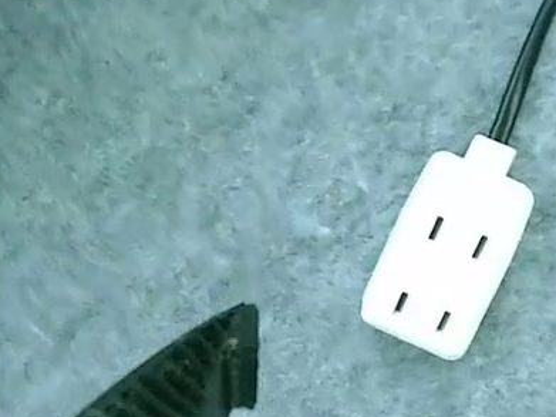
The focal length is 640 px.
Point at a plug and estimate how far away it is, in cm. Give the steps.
Pixel: (450, 249)
Edges: (406, 342), (498, 143)
Size in the image = √((498 − 406)² + (342 − 143)²) = 219 px
Real size ≈ 5.8 cm
Depth = focal length × real size / size in the image = 640 × 5.8 / 219 = 16.9 cm
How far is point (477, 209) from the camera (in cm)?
16.2
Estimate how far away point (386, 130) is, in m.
0.189
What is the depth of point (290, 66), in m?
0.194
